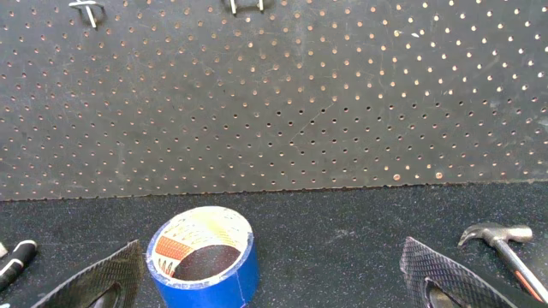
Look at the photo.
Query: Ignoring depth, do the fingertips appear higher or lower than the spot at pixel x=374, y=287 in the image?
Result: higher
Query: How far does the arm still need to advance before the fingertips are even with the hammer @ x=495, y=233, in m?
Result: about 0.133 meters
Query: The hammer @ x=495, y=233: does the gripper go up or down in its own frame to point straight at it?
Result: down
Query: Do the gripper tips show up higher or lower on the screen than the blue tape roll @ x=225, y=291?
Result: higher
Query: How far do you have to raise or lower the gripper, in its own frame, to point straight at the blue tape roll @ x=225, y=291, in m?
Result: down by 0.127 meters
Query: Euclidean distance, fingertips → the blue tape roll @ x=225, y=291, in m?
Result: about 0.152 meters
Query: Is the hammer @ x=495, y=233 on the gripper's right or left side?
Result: right
